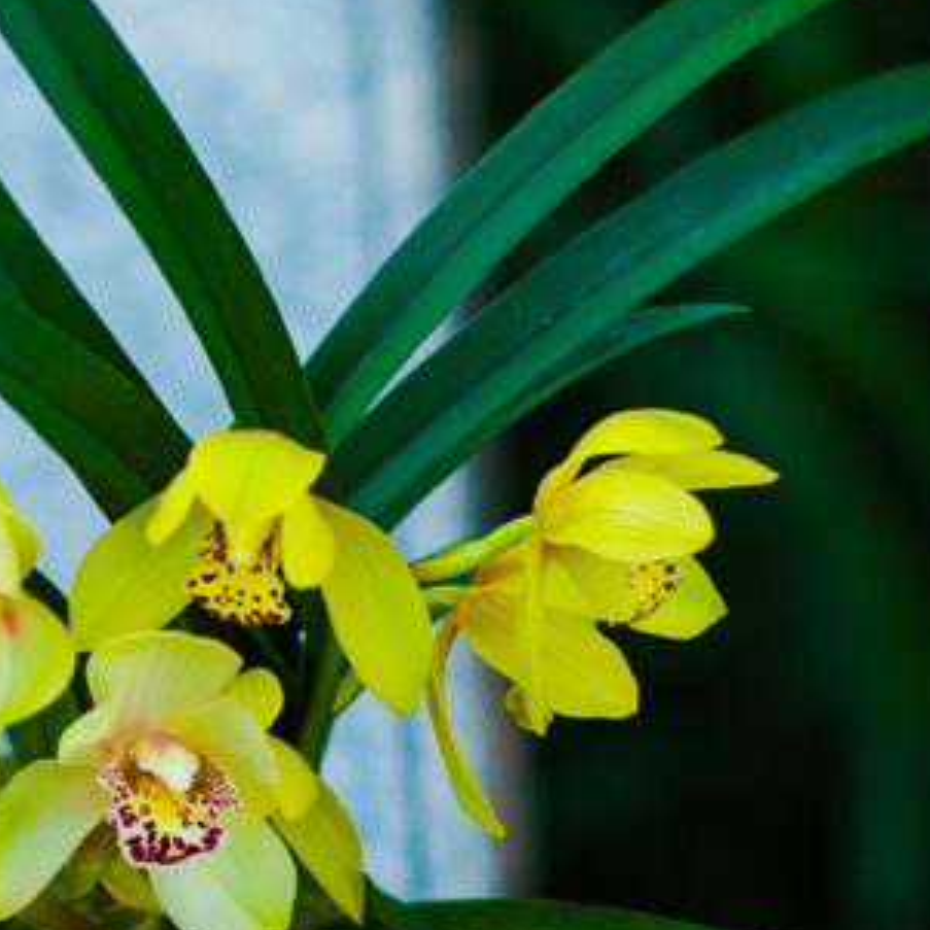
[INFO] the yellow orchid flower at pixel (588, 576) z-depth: 573 millimeters
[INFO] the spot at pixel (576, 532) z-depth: 565 millimeters
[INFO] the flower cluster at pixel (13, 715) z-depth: 548 millimeters
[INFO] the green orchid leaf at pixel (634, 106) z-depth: 597 millimeters
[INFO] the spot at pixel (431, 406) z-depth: 608 millimeters
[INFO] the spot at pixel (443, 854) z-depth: 910 millimeters
